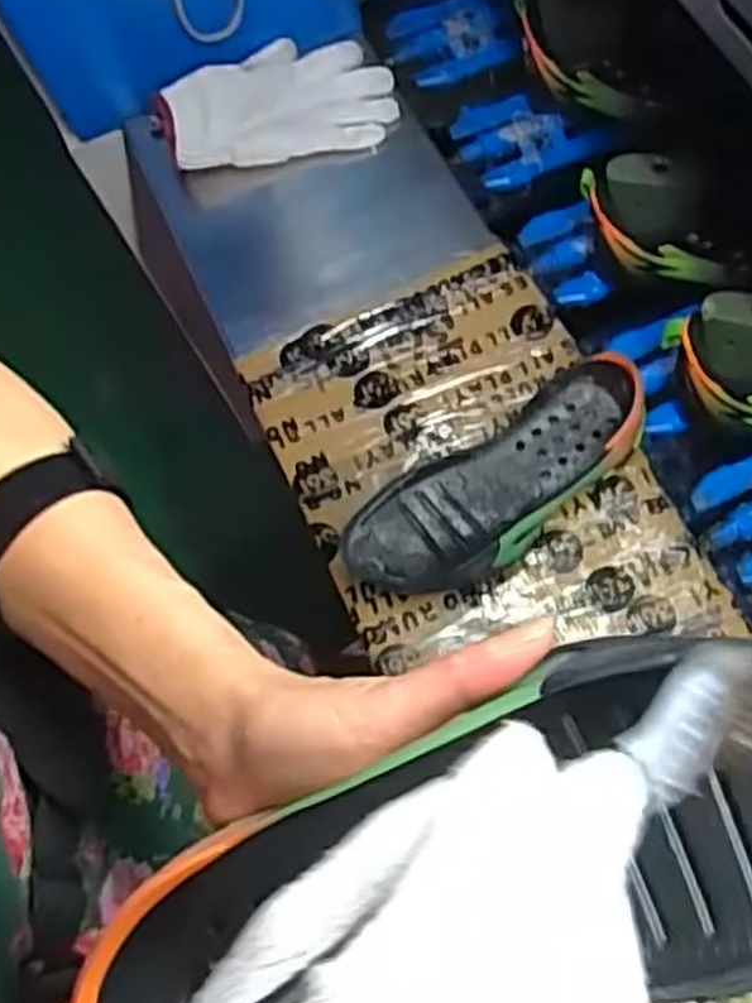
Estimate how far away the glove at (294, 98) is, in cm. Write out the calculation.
Edge pixels: (159, 122), (394, 84)
True span ≈ 20.6 cm
Apparent span = √((394 − 159)² + (122 − 84)²) = 238 px
Focal length ≈ 950 px
Depth = focal length × true span / apparent span = 950 × 20.6 / 238 = 82.2 cm
